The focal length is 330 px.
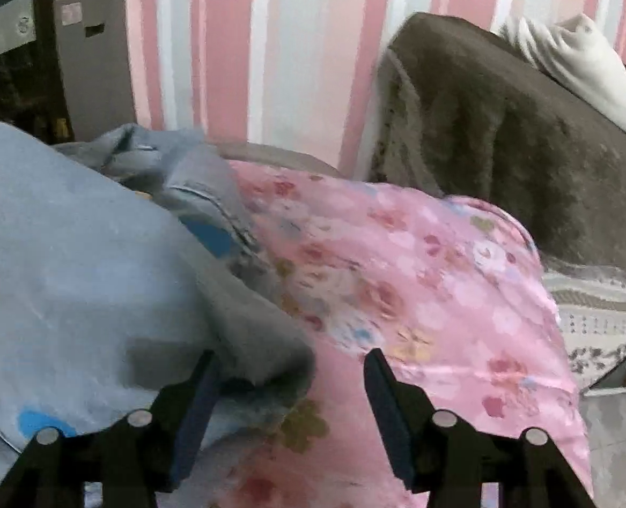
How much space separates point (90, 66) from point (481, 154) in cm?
74.8

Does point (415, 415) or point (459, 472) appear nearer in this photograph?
point (459, 472)

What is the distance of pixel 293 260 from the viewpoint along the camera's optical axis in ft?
0.80

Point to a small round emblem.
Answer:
(21, 28)

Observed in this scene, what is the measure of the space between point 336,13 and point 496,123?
0.49 meters

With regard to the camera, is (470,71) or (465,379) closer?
(465,379)

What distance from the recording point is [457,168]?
1.099 feet

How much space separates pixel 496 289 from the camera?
24.4 centimetres

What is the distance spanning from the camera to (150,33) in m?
0.60

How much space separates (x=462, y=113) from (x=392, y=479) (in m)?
0.34

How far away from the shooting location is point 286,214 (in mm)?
288

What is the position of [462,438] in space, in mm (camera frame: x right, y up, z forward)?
(37, -44, 65)

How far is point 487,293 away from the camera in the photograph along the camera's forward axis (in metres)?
0.24

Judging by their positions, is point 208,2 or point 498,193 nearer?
point 498,193

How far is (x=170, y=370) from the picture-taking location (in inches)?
4.88

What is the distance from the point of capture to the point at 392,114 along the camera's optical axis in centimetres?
66.5

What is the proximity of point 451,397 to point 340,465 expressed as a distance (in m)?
0.08

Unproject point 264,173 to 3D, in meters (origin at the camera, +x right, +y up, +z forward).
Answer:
(-0.049, 0.083, 0.331)

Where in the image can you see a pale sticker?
(71, 13)
